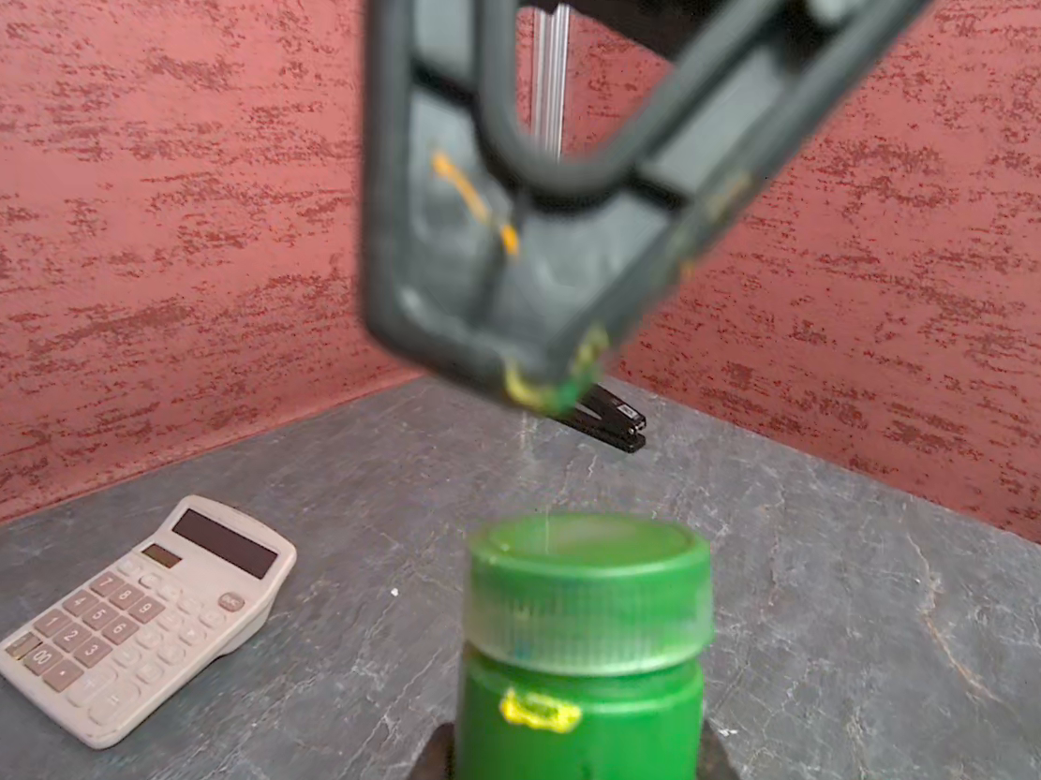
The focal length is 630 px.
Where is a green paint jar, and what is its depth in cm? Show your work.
Pixel: (590, 590)
Opposite edges: (460, 702), (701, 718)
Size in the image = √((701 − 460)² + (718 − 702)²) = 242 px
True size ≈ 2.9 cm
Distance from the camera = focal length × true size / size in the image = 630 × 2.9 / 242 = 7.5 cm
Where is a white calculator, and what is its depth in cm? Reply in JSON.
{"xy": [178, 601], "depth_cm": 41.4}
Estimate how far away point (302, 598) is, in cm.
45.8
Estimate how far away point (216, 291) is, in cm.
61.4
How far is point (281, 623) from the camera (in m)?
0.437
